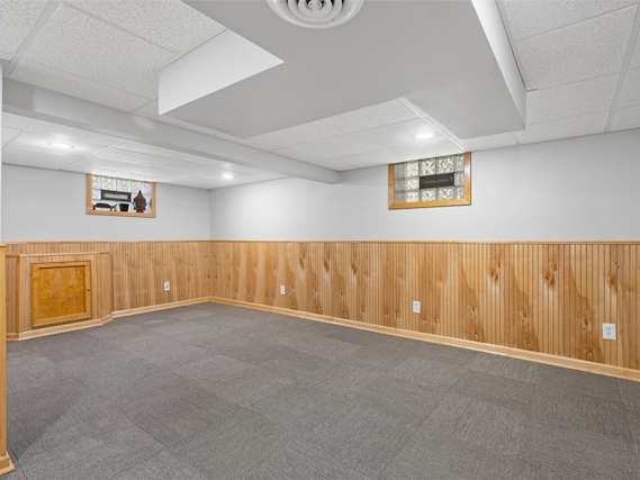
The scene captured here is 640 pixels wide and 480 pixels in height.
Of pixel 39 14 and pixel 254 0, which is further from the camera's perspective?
pixel 39 14

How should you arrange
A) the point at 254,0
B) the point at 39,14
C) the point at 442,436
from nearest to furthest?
1. the point at 254,0
2. the point at 39,14
3. the point at 442,436

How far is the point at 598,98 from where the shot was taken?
2.33m

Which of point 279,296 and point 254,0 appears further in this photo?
point 279,296

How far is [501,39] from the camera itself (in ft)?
5.20

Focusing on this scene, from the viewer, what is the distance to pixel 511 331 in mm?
3538

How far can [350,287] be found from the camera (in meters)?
4.83

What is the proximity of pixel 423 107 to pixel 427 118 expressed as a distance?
0.70 m

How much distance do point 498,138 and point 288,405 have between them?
10.1 ft

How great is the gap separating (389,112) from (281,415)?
7.83 ft

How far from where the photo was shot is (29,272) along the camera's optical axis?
442 cm

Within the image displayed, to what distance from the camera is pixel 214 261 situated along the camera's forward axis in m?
6.86

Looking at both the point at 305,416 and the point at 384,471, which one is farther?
the point at 305,416

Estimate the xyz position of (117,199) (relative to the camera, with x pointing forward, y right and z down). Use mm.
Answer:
(5784, -3361, -675)

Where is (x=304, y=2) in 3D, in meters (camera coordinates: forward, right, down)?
(1.20, -0.05, -0.84)

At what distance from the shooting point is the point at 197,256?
6.72 metres

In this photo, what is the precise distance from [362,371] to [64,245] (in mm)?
4729

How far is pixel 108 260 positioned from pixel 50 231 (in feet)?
2.82

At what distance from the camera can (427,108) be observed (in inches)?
83.6

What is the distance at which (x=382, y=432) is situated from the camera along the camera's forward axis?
2.15 m

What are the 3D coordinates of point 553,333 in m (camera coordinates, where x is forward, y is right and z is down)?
(3.30, 2.35, 0.94)

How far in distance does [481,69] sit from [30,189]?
580 centimetres

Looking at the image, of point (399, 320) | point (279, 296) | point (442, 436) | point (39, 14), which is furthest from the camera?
point (279, 296)
